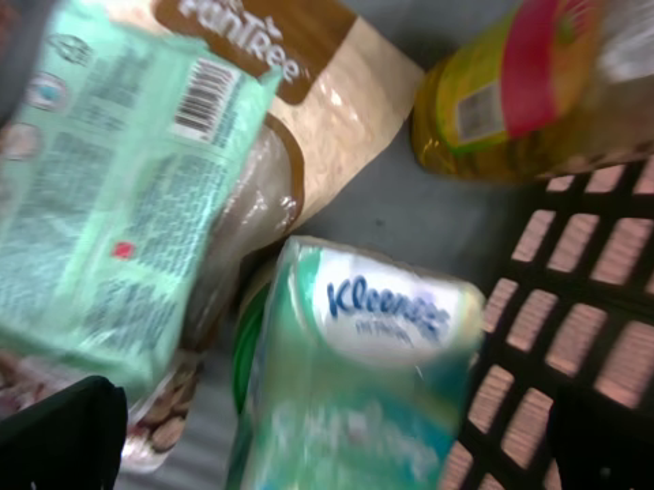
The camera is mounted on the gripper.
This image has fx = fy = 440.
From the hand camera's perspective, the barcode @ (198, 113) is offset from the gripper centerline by 4.6 centimetres up.
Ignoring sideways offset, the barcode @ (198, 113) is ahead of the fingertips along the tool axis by 8.7 centimetres.
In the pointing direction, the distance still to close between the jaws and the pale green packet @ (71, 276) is 5.2 centimetres.
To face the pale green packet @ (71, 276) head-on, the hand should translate 8.2 centimetres left and 0.1 centimetres up.
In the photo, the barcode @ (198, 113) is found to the left of the gripper.
